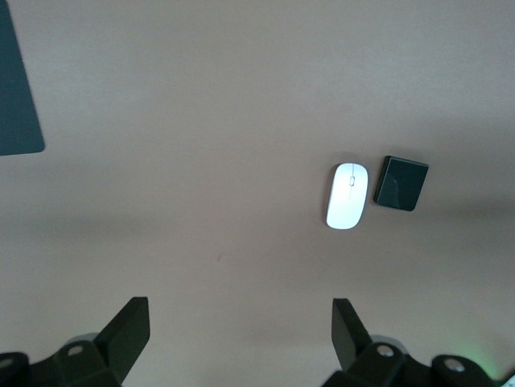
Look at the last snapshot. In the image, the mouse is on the right.
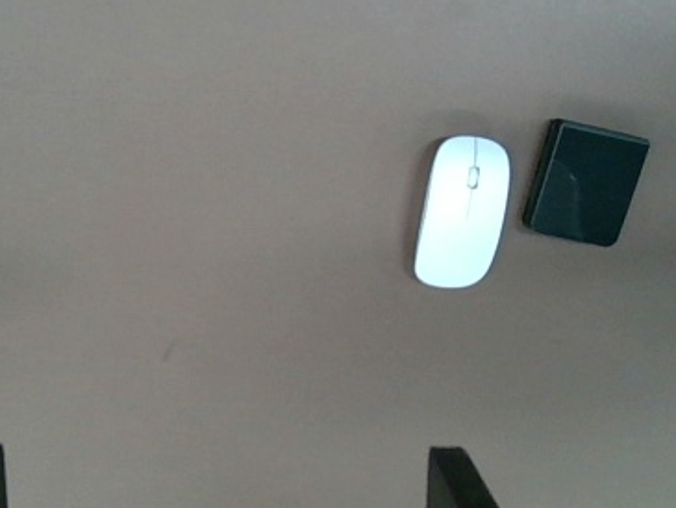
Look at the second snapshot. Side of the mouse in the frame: right.
